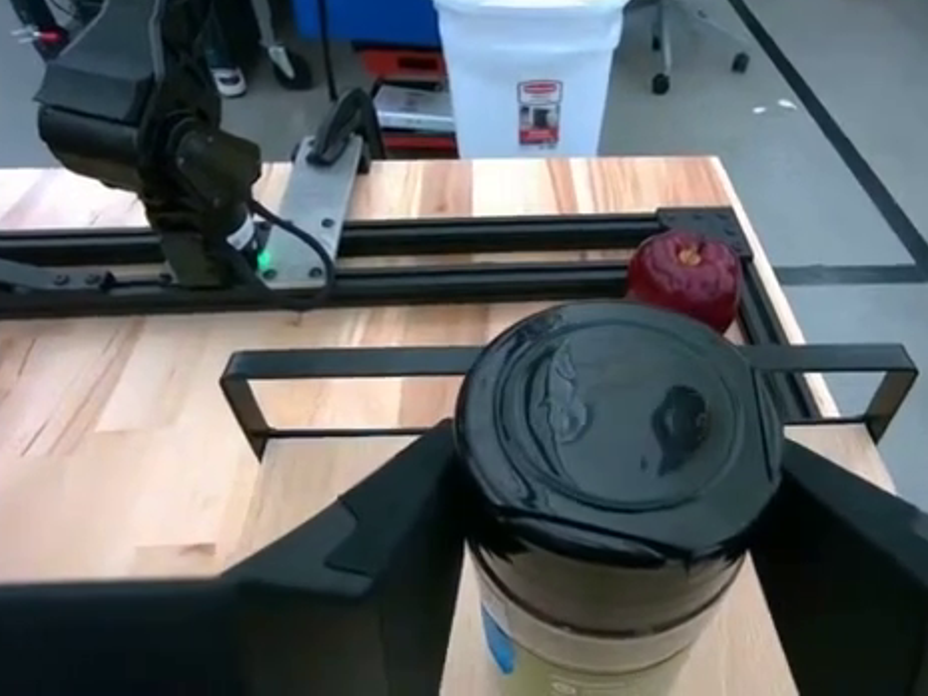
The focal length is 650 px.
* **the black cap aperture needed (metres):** 0.041
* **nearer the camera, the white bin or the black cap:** black cap
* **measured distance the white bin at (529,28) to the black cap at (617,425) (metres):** 1.399
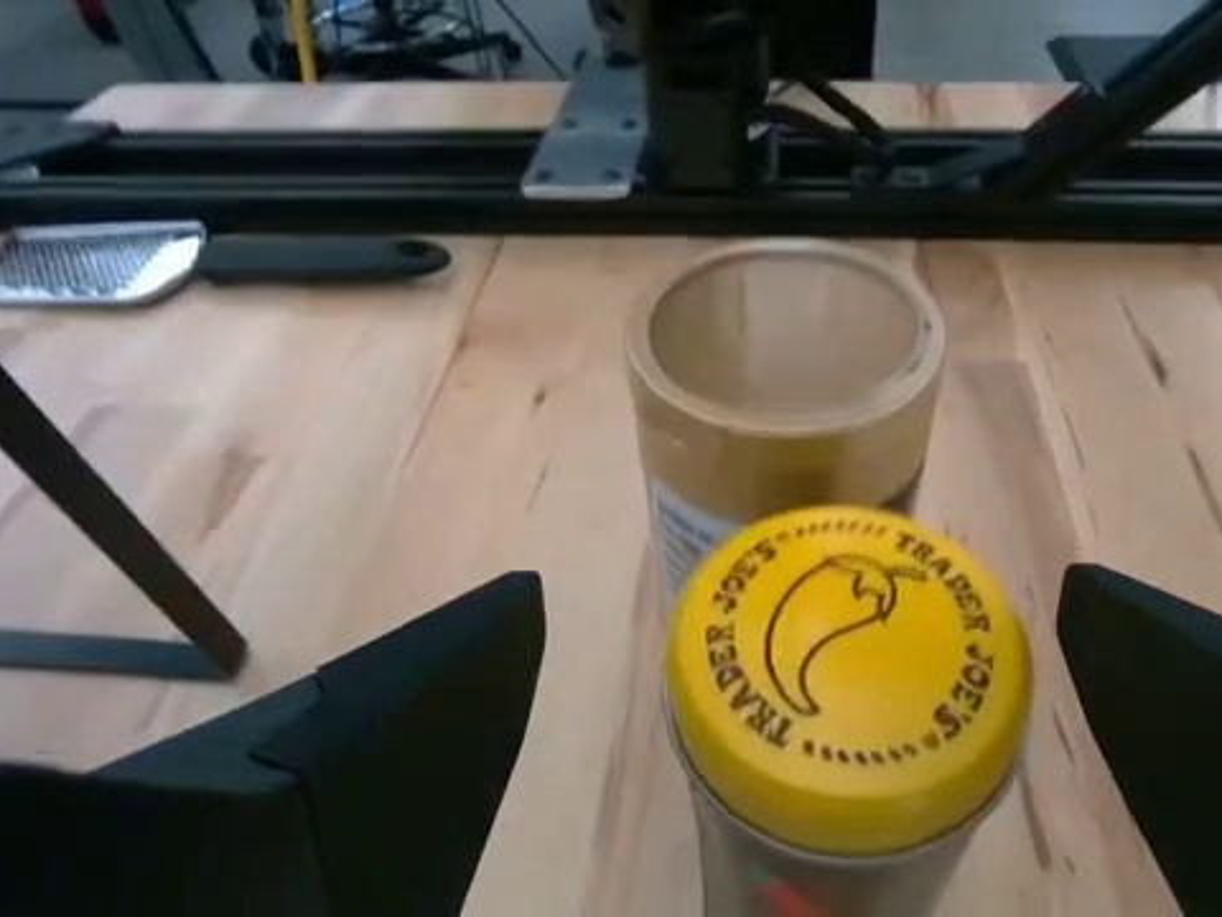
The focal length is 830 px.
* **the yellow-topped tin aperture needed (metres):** 0.047
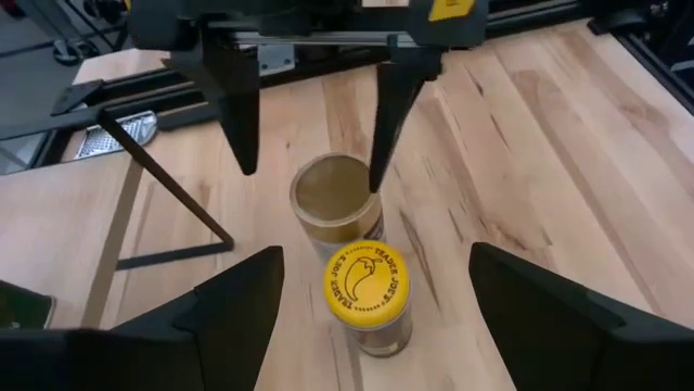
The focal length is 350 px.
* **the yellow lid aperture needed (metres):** 0.047
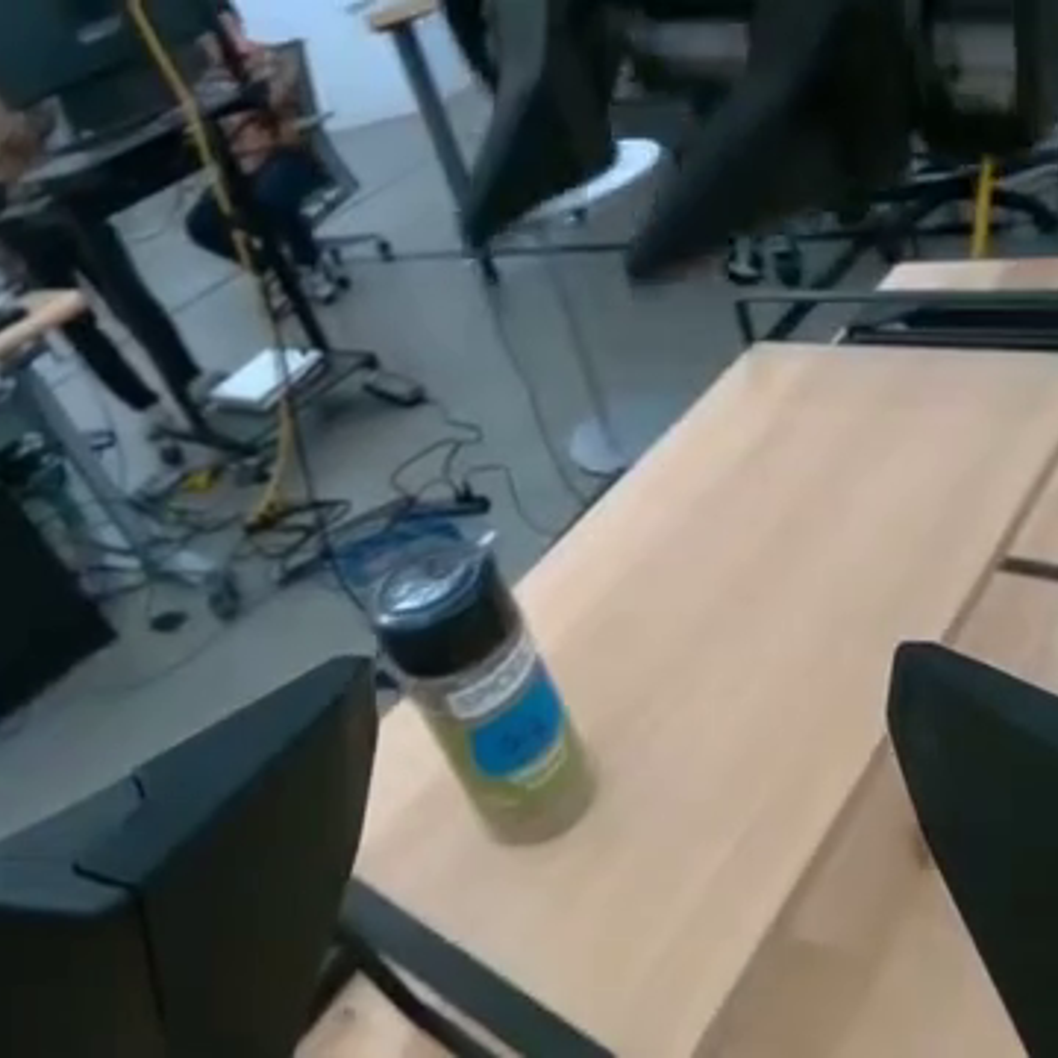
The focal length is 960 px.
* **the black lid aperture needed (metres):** 0.041
